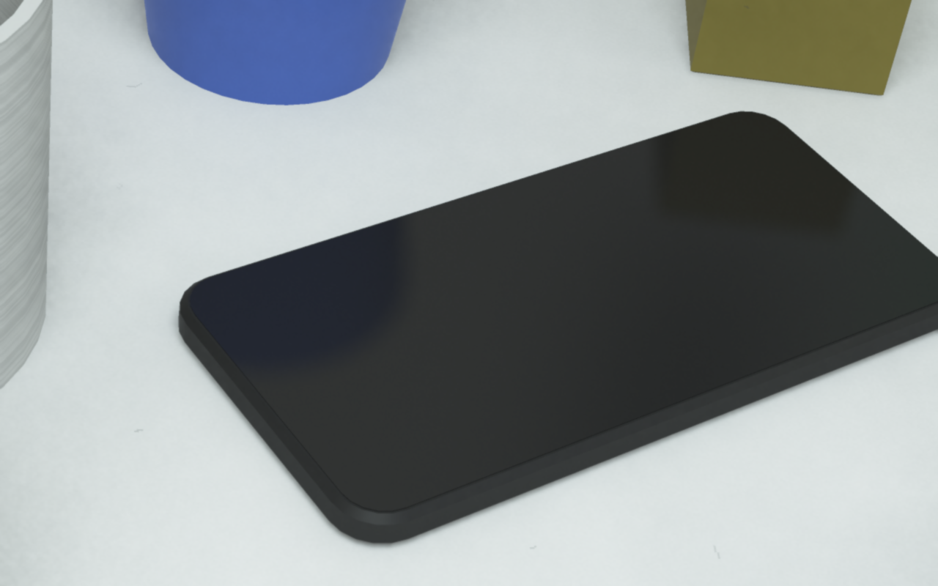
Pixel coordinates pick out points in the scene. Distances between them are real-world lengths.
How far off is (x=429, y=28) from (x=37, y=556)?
7.82 inches

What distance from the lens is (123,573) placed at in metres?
0.433

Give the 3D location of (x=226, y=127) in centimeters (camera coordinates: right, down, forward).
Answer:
(-5.5, -3.8, 54.0)

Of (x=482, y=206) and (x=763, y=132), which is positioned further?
(x=763, y=132)

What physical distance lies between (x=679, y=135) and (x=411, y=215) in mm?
73

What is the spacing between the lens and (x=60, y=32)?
1.838 feet

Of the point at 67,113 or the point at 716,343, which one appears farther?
the point at 67,113

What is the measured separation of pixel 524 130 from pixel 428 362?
97 mm

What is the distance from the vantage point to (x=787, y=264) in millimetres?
516

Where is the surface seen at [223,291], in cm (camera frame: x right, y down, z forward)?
(-5.0, 0.0, 48.4)

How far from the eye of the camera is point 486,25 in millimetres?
586

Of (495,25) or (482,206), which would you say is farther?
(495,25)

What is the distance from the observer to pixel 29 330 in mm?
470

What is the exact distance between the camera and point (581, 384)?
0.477 m

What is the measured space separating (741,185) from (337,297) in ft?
0.340

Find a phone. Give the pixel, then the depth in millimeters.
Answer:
(556, 321), 491 millimeters

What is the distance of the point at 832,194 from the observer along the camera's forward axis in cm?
53.7

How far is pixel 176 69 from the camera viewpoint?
1.814 feet
